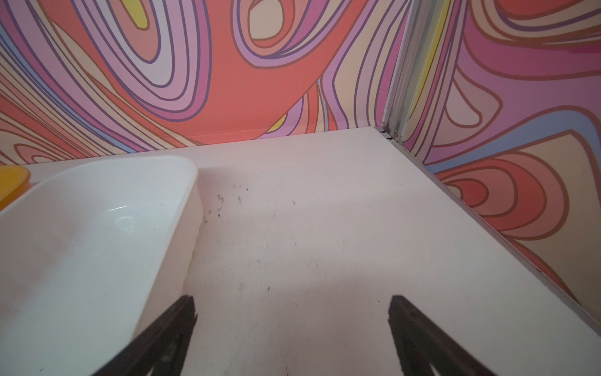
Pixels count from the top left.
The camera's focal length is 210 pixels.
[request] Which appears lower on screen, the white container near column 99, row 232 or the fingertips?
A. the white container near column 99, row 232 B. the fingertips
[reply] B
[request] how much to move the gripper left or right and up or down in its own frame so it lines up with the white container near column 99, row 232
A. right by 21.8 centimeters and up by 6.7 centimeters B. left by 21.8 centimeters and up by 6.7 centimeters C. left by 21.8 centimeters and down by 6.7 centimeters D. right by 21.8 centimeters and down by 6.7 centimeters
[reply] C
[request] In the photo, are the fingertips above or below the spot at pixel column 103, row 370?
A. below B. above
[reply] B
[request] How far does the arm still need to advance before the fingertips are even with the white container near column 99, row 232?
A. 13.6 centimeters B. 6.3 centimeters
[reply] A
